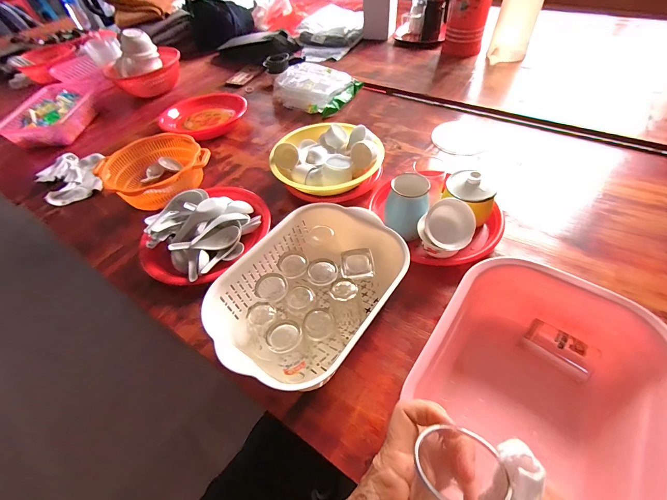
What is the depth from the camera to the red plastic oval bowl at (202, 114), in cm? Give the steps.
Opposite edges: (157, 124), (247, 106)
Actual span parallel to the image plane ≈ 29.1 cm
Span in pixels = sqrt((247 - 157)^2 + (124 - 106)^2) = 92 px
Focal length ≈ 310 px
Depth = focal length * actual span / span in pixels = 310 * 29.1 / 92 = 98.1 cm
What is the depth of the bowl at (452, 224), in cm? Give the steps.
Opposite edges: (449, 197), (449, 251)
Actual span parallel to the image plane ≈ 8.9 cm
Span in pixels = 251 - 197 = 54 px
Depth = focal length * actual span / span in pixels = 310 * 8.9 / 54 = 51.1 cm
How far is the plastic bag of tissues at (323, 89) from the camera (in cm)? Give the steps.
Opposite edges: (275, 78), (352, 99)
Actual span parallel to the image plane ≈ 25.0 cm
Span in pixels = sqrt((352 - 275)^2 + (99 - 78)^2) = 80 px
Depth = focal length * actual span / span in pixels = 310 * 25.0 / 80 = 96.9 cm
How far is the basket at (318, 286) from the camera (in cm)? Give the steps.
Opposite edges: (361, 208), (239, 375)
Actual span parallel to the image plane ≈ 32.7 cm
Span in pixels = sqrt((361 - 239)^2 + (375 - 208)^2) = 207 px
Depth = focal length * actual span / span in pixels = 310 * 32.7 / 207 = 49.0 cm
